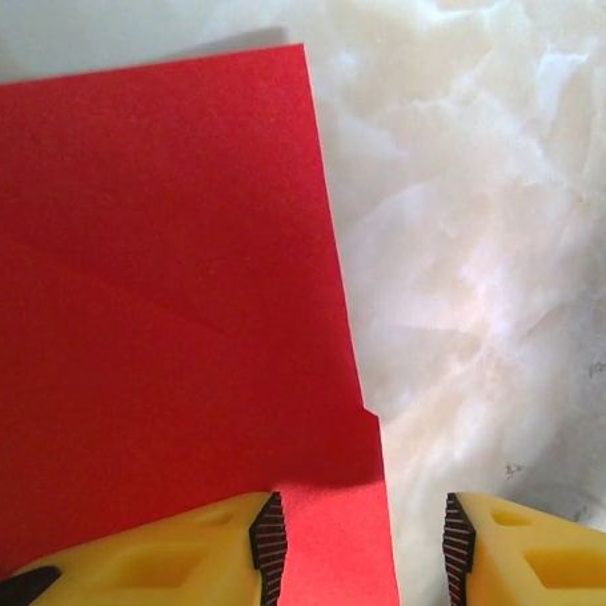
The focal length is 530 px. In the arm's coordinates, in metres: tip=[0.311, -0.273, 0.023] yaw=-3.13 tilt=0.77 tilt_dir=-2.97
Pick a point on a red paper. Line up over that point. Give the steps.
Red paper: at (148, 358)
Going straight down, the gripper lands at: (324, 489)
Offset right in the picture ≈ -0.029 m
Offset up in the picture ≈ 0.035 m
Picture right, in the arm's axes = (cos(yaw), sin(yaw)) = (cos(-3.13), sin(-3.13)) = (-1.000, -0.012)
Picture up, in the arm's axes = (-sin(yaw), cos(yaw)) = (0.012, -1.000)
Move = offset right * picture right + offset up * picture up = -0.029 * (-1.000, -0.012) + 0.035 * (0.012, -1.000) = (0.029, -0.035) m
Target = tip + move = (0.311, -0.273) + (0.029, -0.035) = (0.340, -0.308) m
Distance to move = sqrt(0.029^2 + (-0.035)^2) = 0.045 m
Lined up before moving (within 0.02 m)? 0.045 >= 0.02, so no
